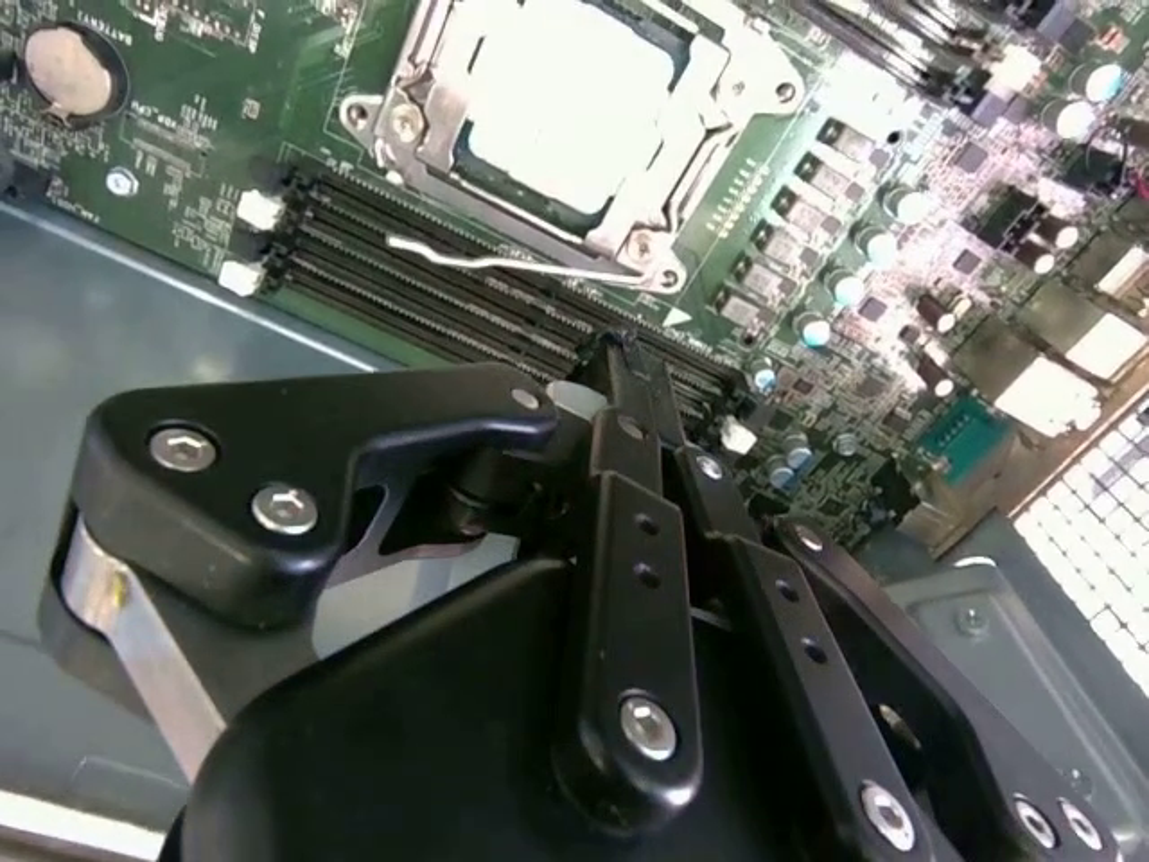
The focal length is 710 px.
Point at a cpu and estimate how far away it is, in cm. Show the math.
Location: (566, 99)
Edge pixels: (480, 57), (658, 146)
Size in pixels = sqrt((658 - 480)^2 + (146 - 57)^2) = 199 px
Real size: about 4.9 cm
Distance = focal length * real size / size in pixels = 710 * 4.9 / 199 = 17.5 cm
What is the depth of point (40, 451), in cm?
14.0
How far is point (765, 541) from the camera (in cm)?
12.0
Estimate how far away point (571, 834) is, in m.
0.060
